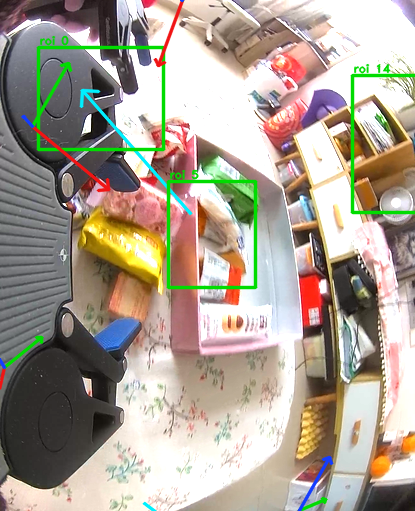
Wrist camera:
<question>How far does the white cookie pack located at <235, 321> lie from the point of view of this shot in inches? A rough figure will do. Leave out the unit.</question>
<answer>10</answer>
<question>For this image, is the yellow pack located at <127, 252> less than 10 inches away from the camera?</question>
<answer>yes</answer>
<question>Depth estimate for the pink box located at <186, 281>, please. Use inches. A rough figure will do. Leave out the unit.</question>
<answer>9</answer>
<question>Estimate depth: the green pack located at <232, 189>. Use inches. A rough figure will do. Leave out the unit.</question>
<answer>11</answer>
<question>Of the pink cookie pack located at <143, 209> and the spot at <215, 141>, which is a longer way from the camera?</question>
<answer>spot at <215, 141></answer>
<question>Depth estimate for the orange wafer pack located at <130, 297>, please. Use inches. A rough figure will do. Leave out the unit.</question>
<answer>8</answer>
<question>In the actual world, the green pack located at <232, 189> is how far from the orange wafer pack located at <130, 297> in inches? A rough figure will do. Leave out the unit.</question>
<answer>7</answer>
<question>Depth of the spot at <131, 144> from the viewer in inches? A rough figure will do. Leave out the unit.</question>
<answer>10</answer>
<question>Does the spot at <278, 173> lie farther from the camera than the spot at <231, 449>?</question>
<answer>yes</answer>
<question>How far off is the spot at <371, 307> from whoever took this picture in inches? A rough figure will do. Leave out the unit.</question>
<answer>31</answer>
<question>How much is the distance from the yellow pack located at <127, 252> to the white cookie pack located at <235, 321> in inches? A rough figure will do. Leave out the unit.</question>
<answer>5</answer>
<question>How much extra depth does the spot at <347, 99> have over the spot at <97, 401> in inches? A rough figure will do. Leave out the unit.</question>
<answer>41</answer>
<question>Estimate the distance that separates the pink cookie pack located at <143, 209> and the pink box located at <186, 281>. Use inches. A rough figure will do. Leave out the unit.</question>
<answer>3</answer>
